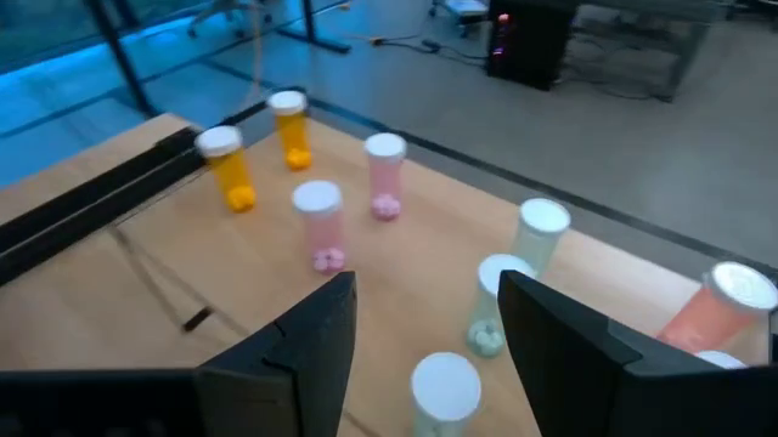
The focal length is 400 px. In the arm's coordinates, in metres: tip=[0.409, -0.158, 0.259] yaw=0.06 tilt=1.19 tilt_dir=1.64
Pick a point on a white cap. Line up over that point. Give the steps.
White cap: pixel (444, 378)
Going straight down, the gripper lands at: (430, 379)
Error right in the image ≈ 0.006 m
Error up in the image ≈ 0.000 m
Image right, in the arm's axes = (cos(yaw), sin(yaw)) = (cos(0.06), sin(0.06)) = (0.998, 0.060)
Image up, in the arm's axes = (-sin(yaw), cos(yaw)) = (-0.060, 0.998)
Move = error right × image right + error up × image up = 0.006 × (0.998, 0.060) + 0.000 × (-0.060, 0.998) = (0.006, 0.000) m
Goal = tip + move = (0.409, -0.158) + (0.006, 0.000) = (0.415, -0.158) m
Distance to move = √(0.006² + 0.000²) = 0.006 m
Lined up before the move (within 0.02 m)? 0.006 < 0.02, so yes
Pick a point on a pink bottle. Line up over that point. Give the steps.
Pink bottle: pixel (317, 198)
Going straight down, the gripper lands at: (430, 379)
Error right in the image ≈ -0.056 m
Error up in the image ≈ 0.102 m
Image right, in the arm's axes = (cos(yaw), sin(yaw)) = (cos(0.06), sin(0.06)) = (0.998, 0.060)
Image up, in the arm's axes = (-sin(yaw), cos(yaw)) = (-0.060, 0.998)
Move = error right × image right + error up × image up = -0.056 × (0.998, 0.060) + 0.102 × (-0.060, 0.998) = (-0.062, 0.098) m
Goal = tip + move = (0.409, -0.158) + (-0.062, 0.098) = (0.347, -0.060) m
Distance to move = √((-0.062)² + 0.098²) = 0.116 m
Lined up before the move (within 0.02 m)? 0.116 ≥ 0.02, so no
